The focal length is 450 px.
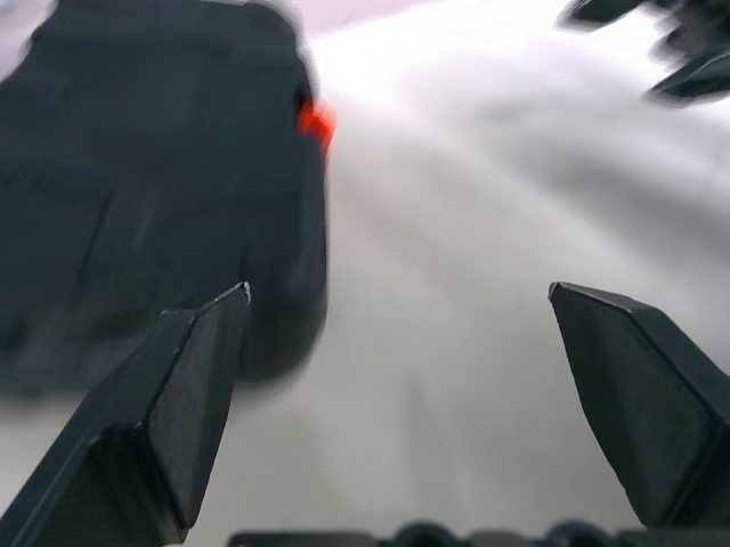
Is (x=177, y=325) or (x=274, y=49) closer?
(x=177, y=325)

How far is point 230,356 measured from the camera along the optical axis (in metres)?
0.089

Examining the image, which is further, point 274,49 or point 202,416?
point 274,49

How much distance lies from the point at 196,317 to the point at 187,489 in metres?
0.027

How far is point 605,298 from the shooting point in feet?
0.270

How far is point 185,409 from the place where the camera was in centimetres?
6.8

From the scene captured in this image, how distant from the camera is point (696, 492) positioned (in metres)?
0.062

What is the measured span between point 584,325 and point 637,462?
2.6 centimetres

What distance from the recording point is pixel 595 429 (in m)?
0.084

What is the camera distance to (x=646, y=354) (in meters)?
0.070

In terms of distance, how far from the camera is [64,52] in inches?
9.07

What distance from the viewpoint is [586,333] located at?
87mm

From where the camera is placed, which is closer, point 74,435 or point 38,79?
point 74,435

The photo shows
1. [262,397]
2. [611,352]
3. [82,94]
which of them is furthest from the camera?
[82,94]

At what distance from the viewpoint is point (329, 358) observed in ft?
0.587

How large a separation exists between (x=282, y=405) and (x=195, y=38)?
22.3cm

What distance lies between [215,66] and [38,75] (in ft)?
0.274

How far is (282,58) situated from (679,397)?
0.859ft

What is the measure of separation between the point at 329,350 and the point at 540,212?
158mm

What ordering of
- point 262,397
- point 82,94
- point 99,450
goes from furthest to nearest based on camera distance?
point 82,94 → point 262,397 → point 99,450

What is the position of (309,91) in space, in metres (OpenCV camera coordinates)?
(-0.030, -0.101, 0.246)

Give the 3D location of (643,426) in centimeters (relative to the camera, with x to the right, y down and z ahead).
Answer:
(4.4, 2.4, 7.0)

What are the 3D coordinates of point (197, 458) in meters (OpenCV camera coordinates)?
(-0.027, 0.029, 0.071)
